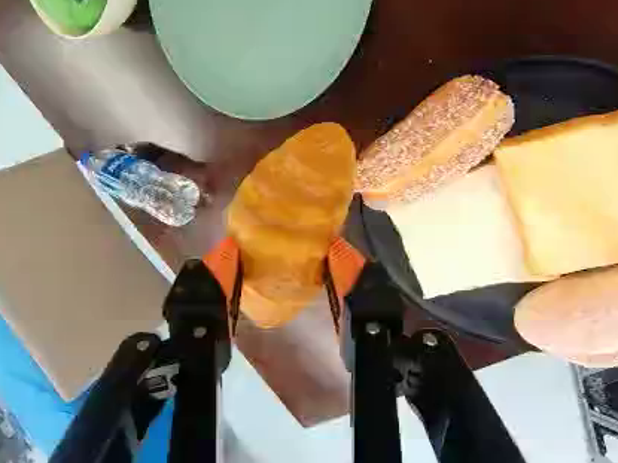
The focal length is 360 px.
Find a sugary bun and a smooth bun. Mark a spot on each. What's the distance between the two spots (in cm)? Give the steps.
Sugary bun: pixel (441, 136), depth ≈ 25.8 cm
Smooth bun: pixel (600, 316), depth ≈ 25.3 cm
Offset across the image ≈ 17.0 cm
Depth offset = 25.8 - 25.3 = 0.5 cm
Distance = √(offset across the image² + depth offset²) = √(17.0² + 0.5²) = 17.0 cm
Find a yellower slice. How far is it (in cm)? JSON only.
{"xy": [605, 186], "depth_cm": 24.7}
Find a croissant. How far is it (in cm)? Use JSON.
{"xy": [292, 212], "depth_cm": 16.6}
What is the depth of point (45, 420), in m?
1.855
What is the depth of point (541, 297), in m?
0.289
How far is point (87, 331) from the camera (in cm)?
71.0
